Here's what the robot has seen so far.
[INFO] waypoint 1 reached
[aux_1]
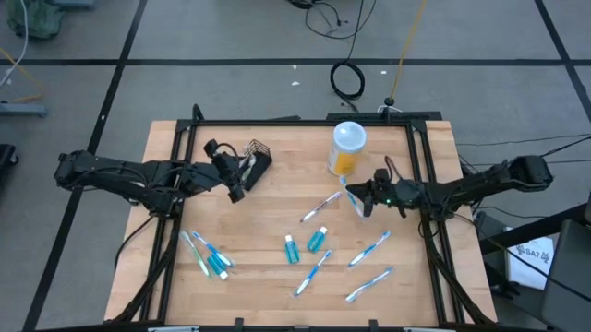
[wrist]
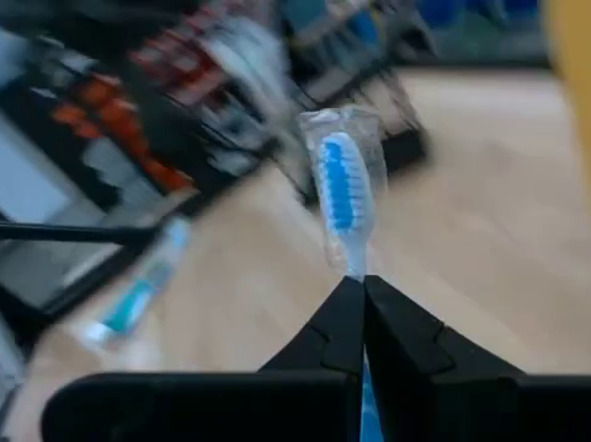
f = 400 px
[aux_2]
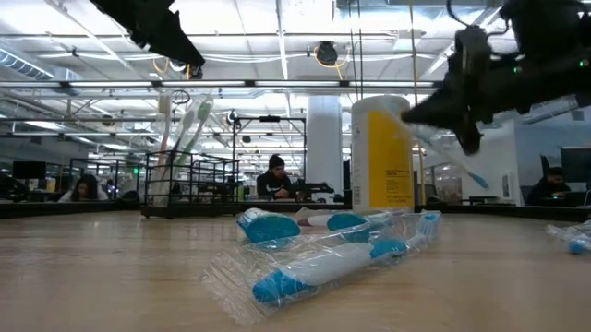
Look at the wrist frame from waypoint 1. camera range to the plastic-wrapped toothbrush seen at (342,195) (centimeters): 11
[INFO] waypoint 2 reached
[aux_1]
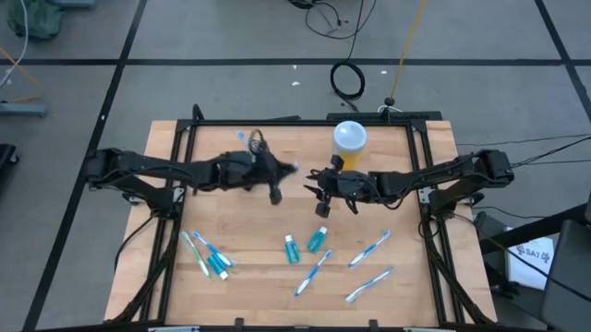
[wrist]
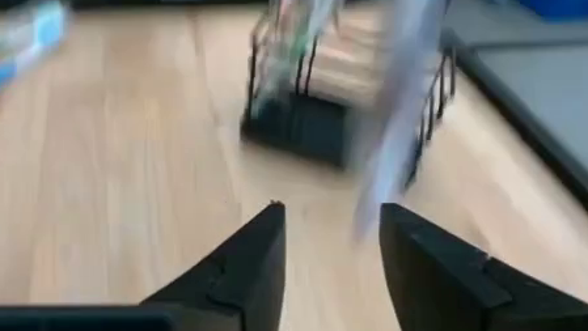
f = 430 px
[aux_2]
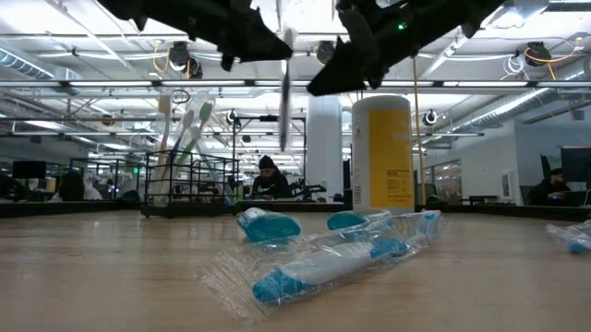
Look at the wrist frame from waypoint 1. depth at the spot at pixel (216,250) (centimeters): 52
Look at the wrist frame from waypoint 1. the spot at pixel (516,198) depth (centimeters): 29
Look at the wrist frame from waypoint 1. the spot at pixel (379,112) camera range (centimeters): 56
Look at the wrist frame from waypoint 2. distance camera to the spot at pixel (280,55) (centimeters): 31
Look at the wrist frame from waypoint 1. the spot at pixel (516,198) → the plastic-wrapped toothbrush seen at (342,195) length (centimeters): 24
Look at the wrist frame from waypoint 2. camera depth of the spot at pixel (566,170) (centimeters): 39
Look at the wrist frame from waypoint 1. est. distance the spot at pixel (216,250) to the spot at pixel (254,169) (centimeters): 20
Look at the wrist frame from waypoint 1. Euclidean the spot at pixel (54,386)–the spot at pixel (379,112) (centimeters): 55
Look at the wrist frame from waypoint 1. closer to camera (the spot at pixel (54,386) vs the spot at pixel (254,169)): spot at pixel (54,386)
